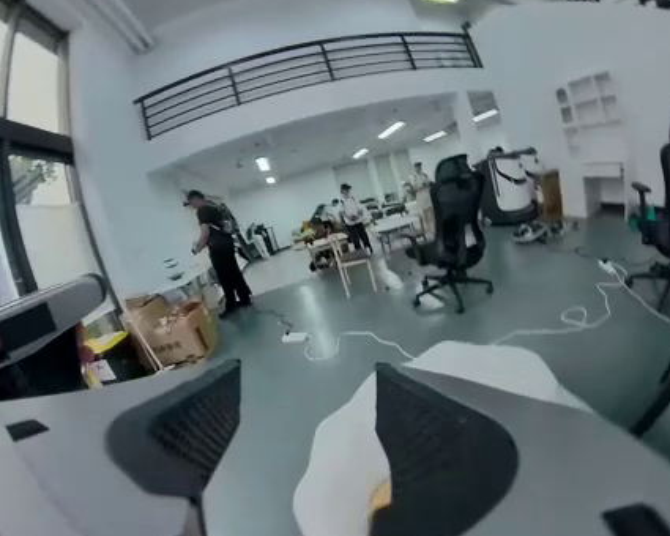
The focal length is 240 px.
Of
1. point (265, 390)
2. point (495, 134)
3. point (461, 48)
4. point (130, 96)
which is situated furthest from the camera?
point (495, 134)

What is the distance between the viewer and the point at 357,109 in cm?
318.3

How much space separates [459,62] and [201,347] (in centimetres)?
606.0

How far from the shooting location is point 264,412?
1342 millimetres

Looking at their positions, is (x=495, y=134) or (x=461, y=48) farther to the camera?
(x=495, y=134)

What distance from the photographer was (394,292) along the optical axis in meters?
2.409

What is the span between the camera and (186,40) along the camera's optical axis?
2398 millimetres

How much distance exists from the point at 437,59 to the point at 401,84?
3.840 feet

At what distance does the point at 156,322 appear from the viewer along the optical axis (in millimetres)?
1893

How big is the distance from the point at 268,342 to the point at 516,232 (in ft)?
9.871

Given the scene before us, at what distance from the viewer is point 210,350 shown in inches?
84.13

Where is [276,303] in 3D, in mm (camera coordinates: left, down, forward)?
(754, 471, 3029)

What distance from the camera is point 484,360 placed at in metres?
0.682

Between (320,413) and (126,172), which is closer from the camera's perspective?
(320,413)

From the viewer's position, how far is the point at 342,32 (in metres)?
2.898

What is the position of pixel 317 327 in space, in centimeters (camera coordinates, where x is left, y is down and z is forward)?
(15.7, 55.3, 219.1)

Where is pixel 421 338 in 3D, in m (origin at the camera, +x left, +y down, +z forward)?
(-0.613, 0.497, 1.628)

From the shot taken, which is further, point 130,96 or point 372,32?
point 372,32

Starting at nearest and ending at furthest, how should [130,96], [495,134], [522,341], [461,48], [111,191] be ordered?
[522,341], [111,191], [130,96], [461,48], [495,134]

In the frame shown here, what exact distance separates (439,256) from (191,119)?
3.786m

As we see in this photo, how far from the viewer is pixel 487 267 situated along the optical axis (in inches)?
88.59

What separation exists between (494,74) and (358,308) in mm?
4680

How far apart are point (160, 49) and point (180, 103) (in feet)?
4.069
